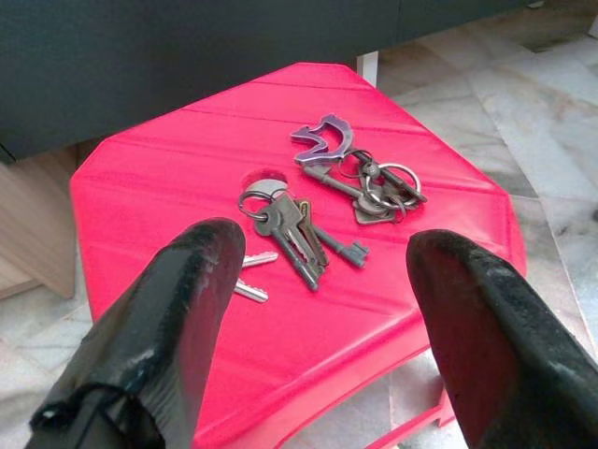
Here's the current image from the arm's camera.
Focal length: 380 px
Q: Please determine how far apart pixel (238, 302) and the keys seen at (303, 236) are.
(A) 29 mm
(B) 99 mm
(C) 182 mm
(D) 54 mm
A: D
Q: Which sits closer to the camera, the keys seen at (303, 236) or pixel (210, 271), in this frame?
(A) pixel (210, 271)
(B) the keys seen at (303, 236)
A: A
Q: Depth reading at pixel (352, 240)?
(A) 232 mm
(B) 2050 mm
(C) 479 mm
(D) 991 mm
A: A
Q: If I'm looking through this camera, how far away is pixel (238, 302)?
(A) 394 mm
(B) 727 mm
(C) 213 mm
A: C
Q: Could you estimate how far pixel (358, 321) is from the camera?
(A) 201 mm
(B) 320 mm
(C) 126 mm
A: A
Q: depth from camera for pixel (396, 182)
(A) 113 mm
(B) 52 mm
(C) 244 mm
A: C
